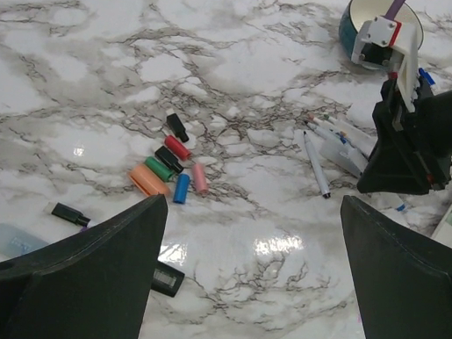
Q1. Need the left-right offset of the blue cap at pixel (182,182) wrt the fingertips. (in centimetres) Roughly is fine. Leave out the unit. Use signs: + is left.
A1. +8

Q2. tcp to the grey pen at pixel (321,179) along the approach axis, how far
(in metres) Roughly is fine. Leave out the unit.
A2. 0.16

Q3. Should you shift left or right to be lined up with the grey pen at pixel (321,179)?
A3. right

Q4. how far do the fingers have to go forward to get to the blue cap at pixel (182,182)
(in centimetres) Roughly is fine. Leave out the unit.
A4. 13

